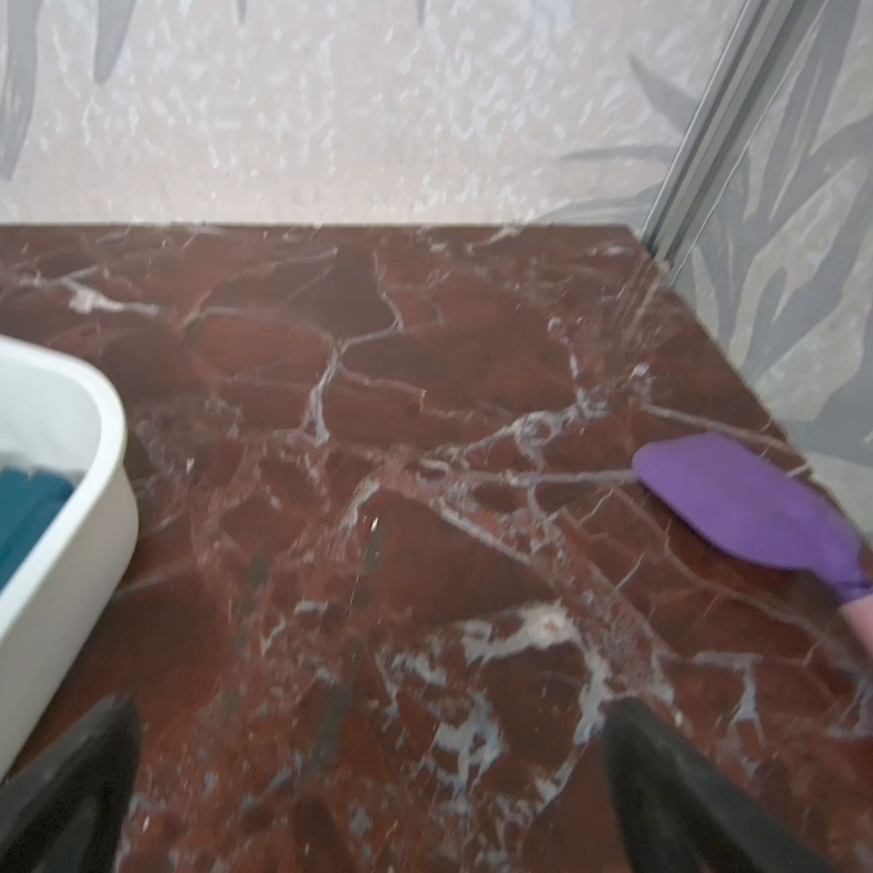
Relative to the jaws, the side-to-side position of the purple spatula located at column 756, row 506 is 18.6 centimetres to the right.
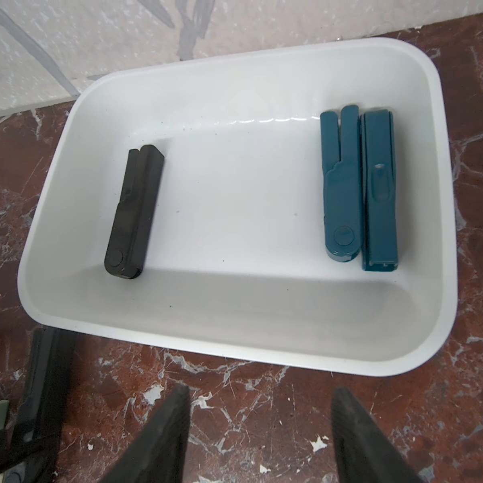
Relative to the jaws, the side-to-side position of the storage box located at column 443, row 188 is 12.4 centimetres to the right.
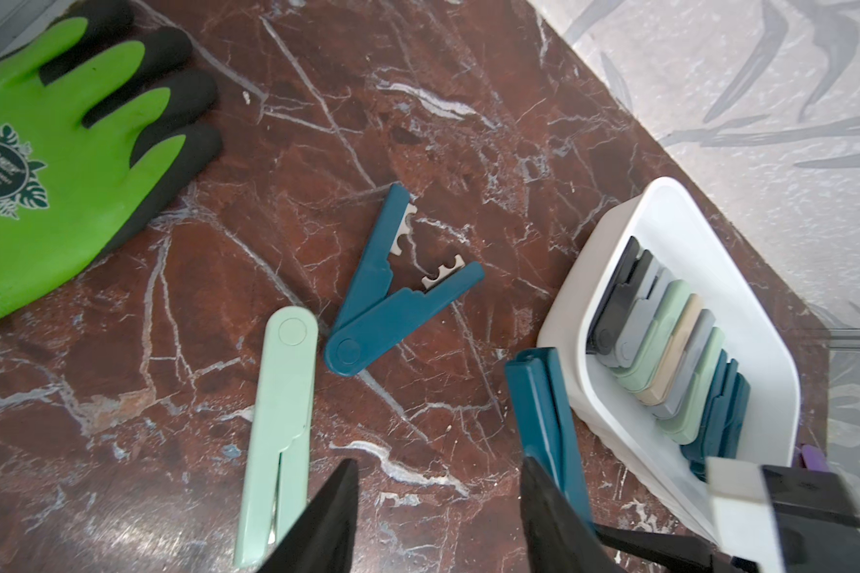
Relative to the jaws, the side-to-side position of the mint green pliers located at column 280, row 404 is 9.7 centimetres to the left.
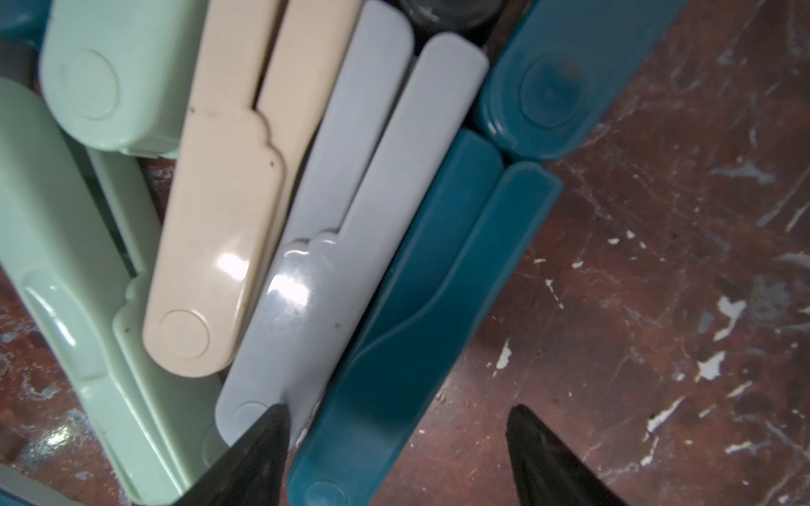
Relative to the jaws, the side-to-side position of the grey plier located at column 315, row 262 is 2.5 centimetres to the left.
